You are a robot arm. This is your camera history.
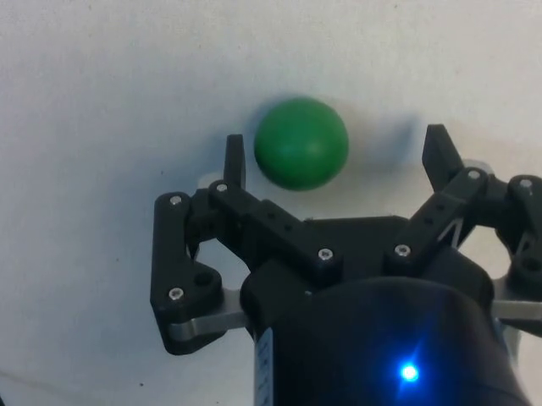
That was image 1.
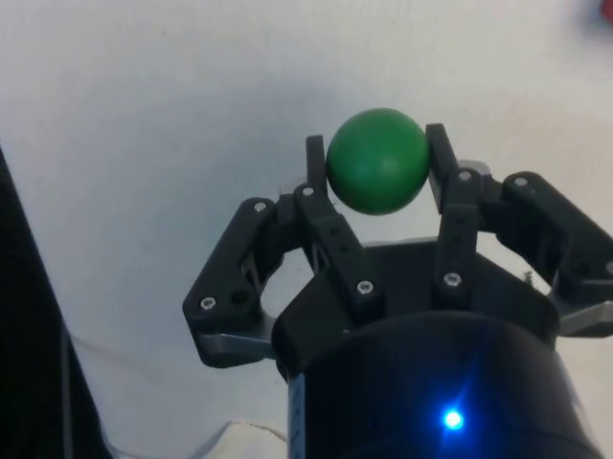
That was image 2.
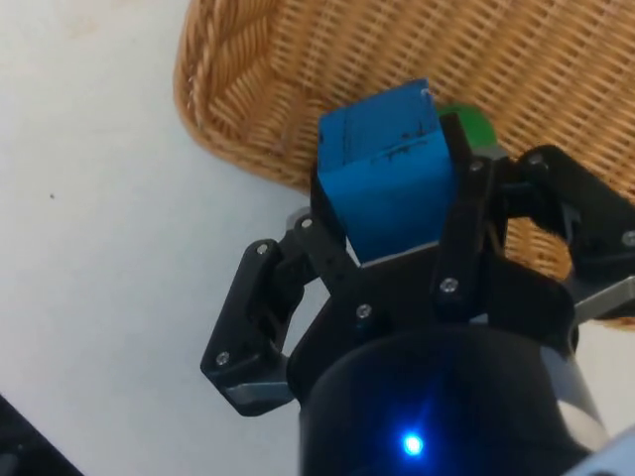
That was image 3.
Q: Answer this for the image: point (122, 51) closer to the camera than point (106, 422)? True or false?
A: True
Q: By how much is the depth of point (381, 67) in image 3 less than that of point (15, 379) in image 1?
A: 4.0 in
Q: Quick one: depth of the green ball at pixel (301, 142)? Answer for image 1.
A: 8.8 in
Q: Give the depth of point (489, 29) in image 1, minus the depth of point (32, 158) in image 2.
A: -6.8 in
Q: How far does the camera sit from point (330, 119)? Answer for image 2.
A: 14.5 in
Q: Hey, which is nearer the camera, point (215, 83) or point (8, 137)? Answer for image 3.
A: Point (215, 83)
